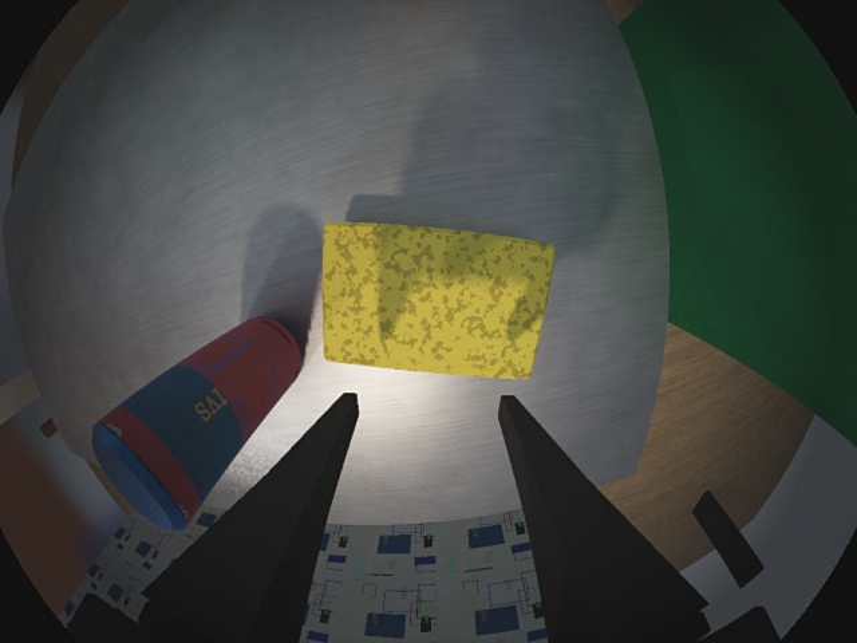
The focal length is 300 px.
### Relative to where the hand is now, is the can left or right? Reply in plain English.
Pretty sure it's left.

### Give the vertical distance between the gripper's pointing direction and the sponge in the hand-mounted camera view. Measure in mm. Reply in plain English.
Estimate: 33mm up.

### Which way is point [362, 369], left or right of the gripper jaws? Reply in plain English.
Confirmed: left.

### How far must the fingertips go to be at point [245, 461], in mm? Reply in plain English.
226mm, roughly.

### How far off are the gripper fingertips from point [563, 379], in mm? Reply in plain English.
118mm, roughly.

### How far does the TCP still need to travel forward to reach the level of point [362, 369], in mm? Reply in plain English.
Around 69mm to go.

